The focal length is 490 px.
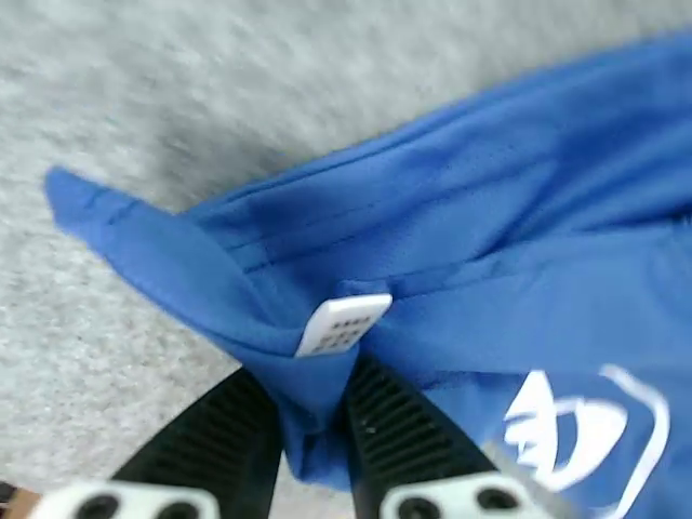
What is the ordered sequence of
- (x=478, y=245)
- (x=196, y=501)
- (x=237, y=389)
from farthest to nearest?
(x=478, y=245)
(x=237, y=389)
(x=196, y=501)

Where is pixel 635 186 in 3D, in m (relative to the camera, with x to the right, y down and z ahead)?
(0.072, -0.017, 0.119)

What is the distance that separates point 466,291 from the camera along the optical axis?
0.130 metres

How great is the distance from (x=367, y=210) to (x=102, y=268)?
0.076 m

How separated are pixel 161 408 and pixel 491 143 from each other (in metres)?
0.142

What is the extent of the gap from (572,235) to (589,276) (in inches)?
0.50

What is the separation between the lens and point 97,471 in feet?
0.659

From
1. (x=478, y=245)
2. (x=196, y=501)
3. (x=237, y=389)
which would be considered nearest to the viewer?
(x=196, y=501)

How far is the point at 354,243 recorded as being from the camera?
12.5 centimetres

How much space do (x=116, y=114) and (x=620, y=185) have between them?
4.68 inches

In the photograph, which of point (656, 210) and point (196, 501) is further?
point (656, 210)

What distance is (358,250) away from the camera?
0.126m

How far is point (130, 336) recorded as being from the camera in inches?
6.06

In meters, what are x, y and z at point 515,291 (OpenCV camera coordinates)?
(0.047, 0.009, 0.130)

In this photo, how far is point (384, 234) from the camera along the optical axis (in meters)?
0.124

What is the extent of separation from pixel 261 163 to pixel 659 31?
9.3cm

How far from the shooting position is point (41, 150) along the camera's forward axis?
0.115 m

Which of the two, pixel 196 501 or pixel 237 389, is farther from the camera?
pixel 237 389

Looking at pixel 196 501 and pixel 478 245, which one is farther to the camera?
pixel 478 245

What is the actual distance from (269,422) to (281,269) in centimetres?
4.1

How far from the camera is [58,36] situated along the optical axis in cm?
10.1

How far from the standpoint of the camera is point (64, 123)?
0.367ft

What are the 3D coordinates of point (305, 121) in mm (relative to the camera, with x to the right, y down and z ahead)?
(-7, -31, 114)
